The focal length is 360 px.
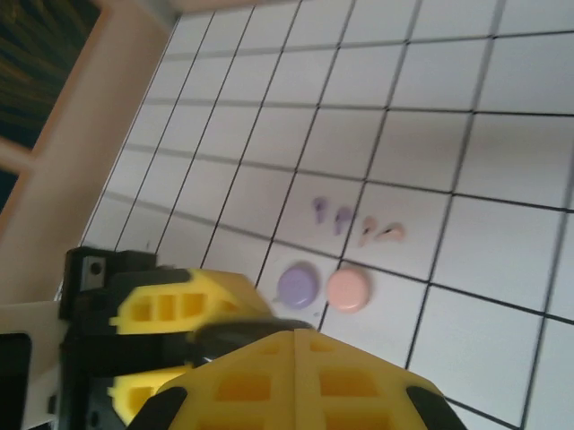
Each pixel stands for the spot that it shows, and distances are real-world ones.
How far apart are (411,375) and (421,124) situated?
0.406 m

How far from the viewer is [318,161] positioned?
0.473 metres

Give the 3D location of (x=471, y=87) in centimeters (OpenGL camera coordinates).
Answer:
(21.4, 15.3, -40.7)

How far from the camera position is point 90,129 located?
69.7cm

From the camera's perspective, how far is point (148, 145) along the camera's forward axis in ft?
2.154

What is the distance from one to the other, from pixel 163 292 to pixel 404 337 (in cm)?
28.9

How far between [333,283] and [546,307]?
0.648ft

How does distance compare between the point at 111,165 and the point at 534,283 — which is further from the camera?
the point at 111,165

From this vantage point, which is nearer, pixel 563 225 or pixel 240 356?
pixel 240 356

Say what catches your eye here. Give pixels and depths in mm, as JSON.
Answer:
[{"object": "lilac earbuds", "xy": [320, 208], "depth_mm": 449}, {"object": "tiled table", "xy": [502, 161], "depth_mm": 367}, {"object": "lilac disc", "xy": [297, 284], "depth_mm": 412}, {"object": "pink disc", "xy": [347, 289], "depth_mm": 383}]

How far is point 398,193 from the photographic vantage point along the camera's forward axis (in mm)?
409

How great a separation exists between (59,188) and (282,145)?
0.460 m

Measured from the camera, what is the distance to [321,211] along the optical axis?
1.466ft

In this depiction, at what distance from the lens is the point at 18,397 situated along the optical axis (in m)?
0.139

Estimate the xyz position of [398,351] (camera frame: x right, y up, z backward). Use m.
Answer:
(0.114, -0.135, -0.358)

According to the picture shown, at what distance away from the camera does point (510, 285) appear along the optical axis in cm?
33.1

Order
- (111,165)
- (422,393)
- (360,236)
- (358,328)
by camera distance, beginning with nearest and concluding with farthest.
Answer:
(422,393)
(358,328)
(360,236)
(111,165)

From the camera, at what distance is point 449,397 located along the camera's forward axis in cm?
32.6
